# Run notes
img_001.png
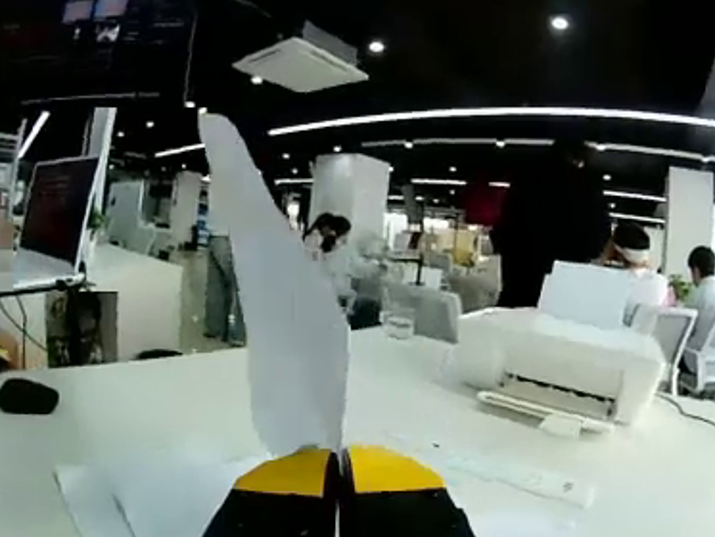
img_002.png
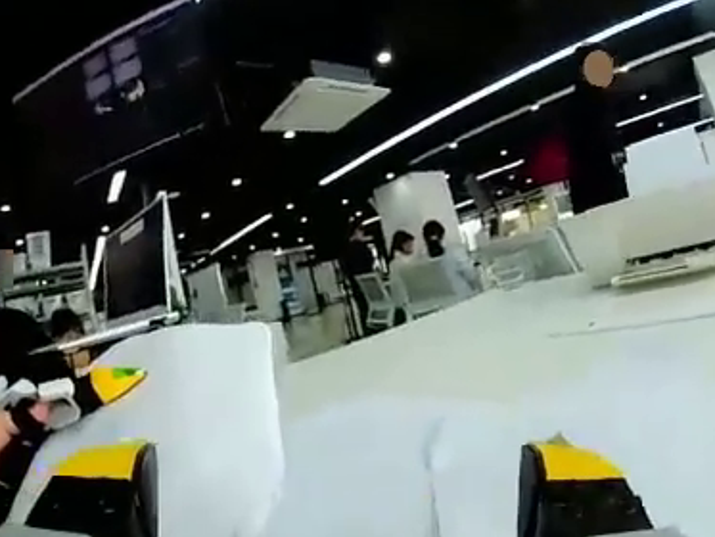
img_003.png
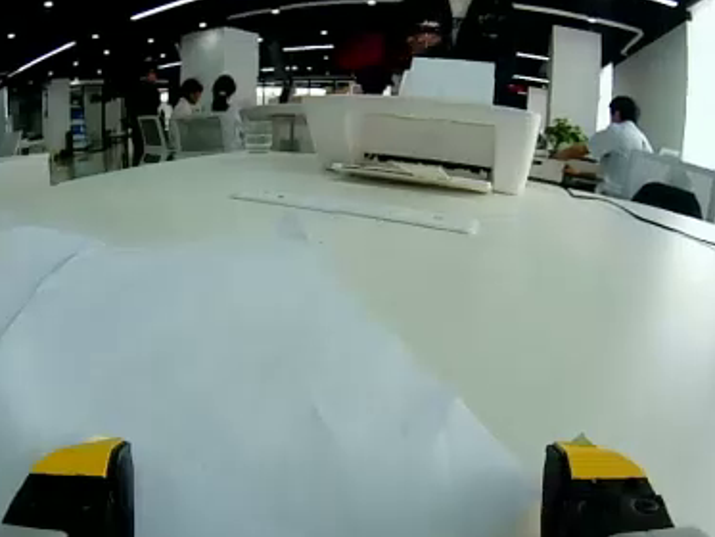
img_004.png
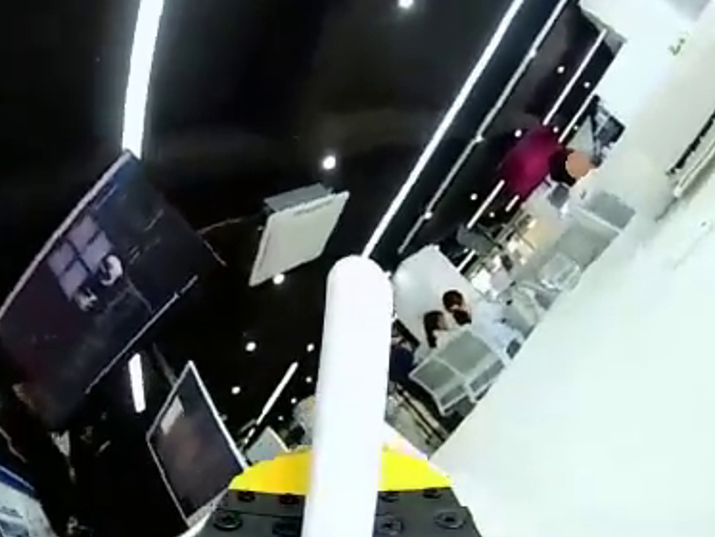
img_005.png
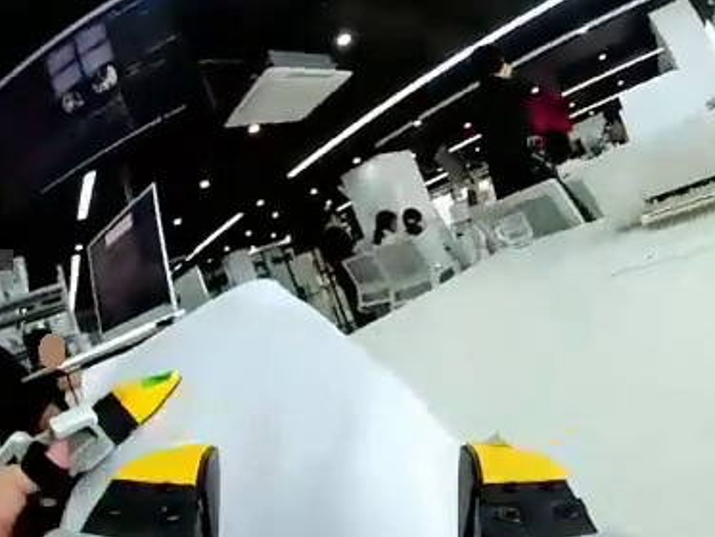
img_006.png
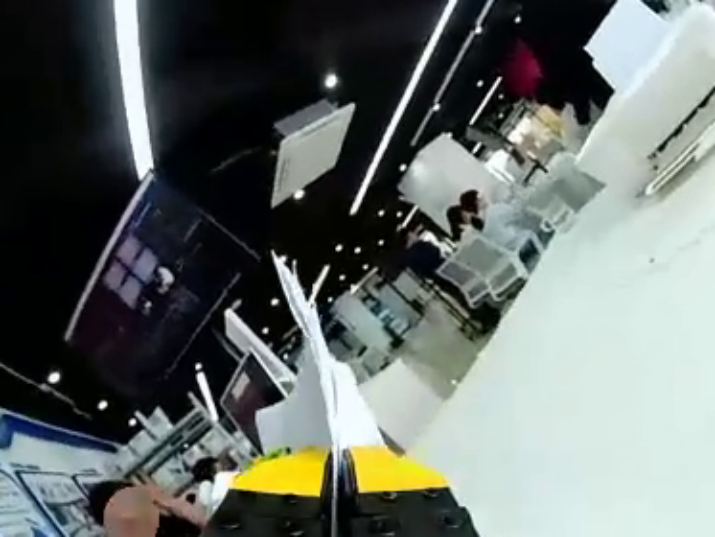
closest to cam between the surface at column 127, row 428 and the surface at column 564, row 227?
The surface at column 564, row 227.
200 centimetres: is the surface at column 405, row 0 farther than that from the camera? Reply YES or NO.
YES.
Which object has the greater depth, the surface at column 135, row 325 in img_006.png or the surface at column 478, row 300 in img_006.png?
The surface at column 478, row 300 in img_006.png.
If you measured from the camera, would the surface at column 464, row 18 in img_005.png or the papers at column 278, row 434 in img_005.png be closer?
The papers at column 278, row 434 in img_005.png.
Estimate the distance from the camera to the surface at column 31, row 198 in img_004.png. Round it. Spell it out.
One hundred eighty-seven centimetres.
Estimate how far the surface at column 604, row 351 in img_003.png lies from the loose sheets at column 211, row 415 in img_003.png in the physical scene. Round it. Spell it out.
Twenty centimetres.
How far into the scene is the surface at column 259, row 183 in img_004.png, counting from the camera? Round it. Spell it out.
Three hundred thirty centimetres.
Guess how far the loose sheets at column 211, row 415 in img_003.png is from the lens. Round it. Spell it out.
Fourteen centimetres.
